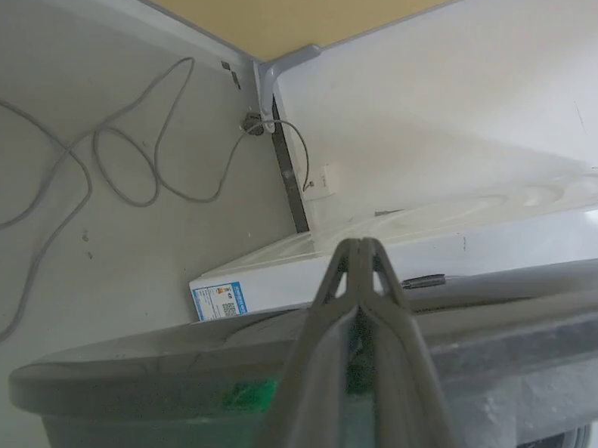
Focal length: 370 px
In terms of distance to the camera, which is greater: point [375, 6] or point [373, 144]? point [373, 144]
Camera-to-point [123, 211] range? In inches, please. 27.7 inches
Less than 40 inches from the camera: is that where point [32, 328] is? True or false? true
Judging from the image, how far is point [243, 85] from point [123, 211]? In inches, please. 22.3 inches
Compute the norm of the vector from point [32, 328] to point [6, 230]. In inches, please. 5.3 inches
Pick the farther one: point [6, 230] or point [275, 183]. point [275, 183]
Checking: how far is point [243, 85] from my camera right now? In inches, please. 43.4 inches
